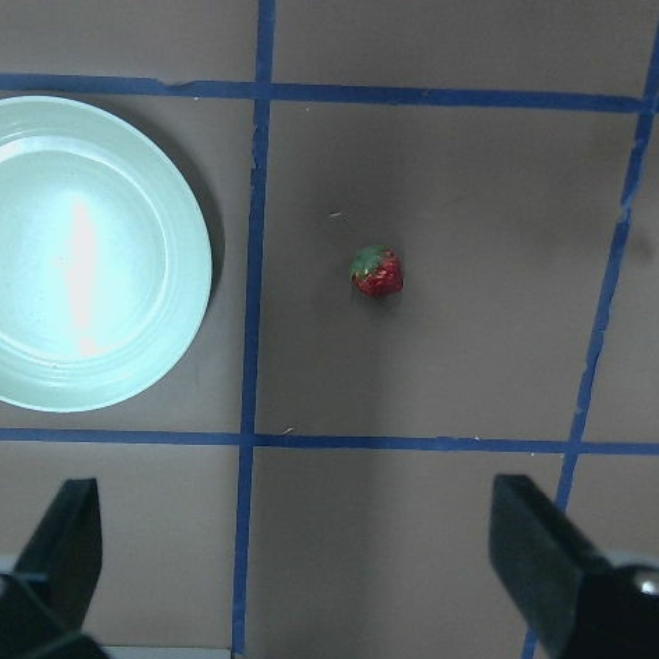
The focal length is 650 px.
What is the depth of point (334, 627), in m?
0.526
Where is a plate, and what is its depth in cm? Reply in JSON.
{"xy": [50, 250], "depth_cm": 42.1}
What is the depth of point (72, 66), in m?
0.391
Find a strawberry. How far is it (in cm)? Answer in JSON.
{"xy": [378, 271], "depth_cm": 40.8}
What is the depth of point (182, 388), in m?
0.458
